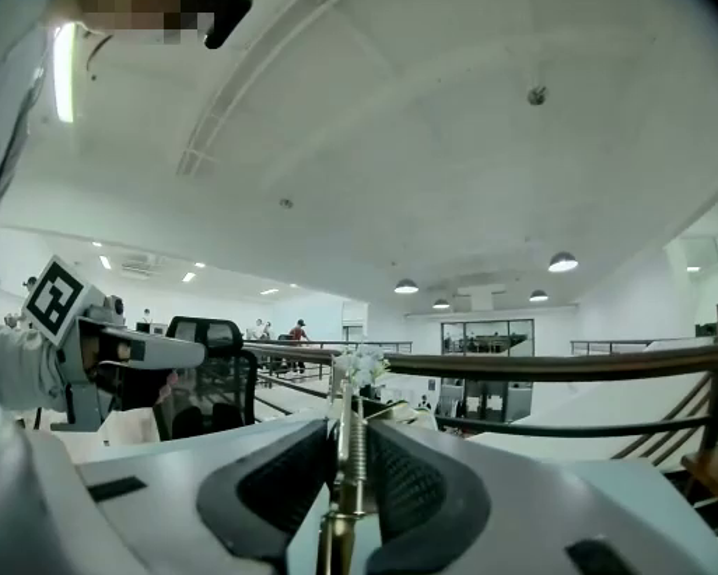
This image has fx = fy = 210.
Question: How far is the spot at [531, 252] from where the picture was taken? [metres]
Answer: 4.10 meters

Question: camera to the spot at [396, 158] distance pls
[metres]
Answer: 2.65 meters

Question: camera to the spot at [391, 118] distance pls
[metres]
Answer: 2.15 meters

Question: Distance, the spot at [198, 211] to the spot at [242, 217]? [metres]
Answer: 0.67 meters

